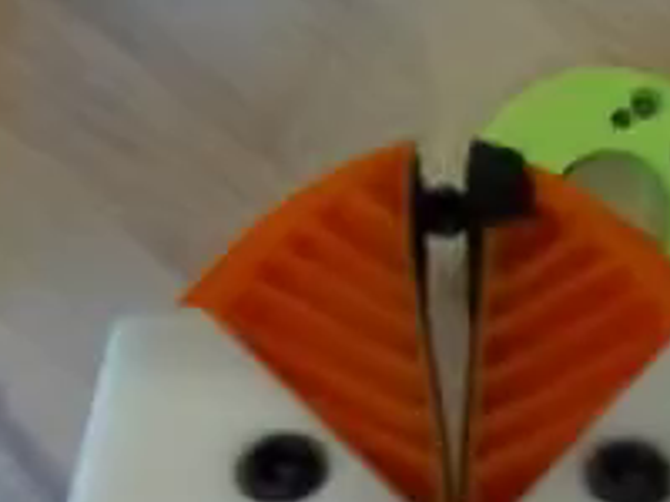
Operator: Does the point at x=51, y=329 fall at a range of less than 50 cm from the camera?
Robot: yes
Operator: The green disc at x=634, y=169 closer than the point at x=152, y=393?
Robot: no
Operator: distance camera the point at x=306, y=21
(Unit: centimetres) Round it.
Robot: The depth is 38 cm.
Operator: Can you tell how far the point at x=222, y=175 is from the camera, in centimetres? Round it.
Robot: Estimated at 38 cm.
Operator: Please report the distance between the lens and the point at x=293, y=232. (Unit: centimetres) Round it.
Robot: It's 18 cm away.
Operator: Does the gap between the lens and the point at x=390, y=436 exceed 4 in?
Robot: yes
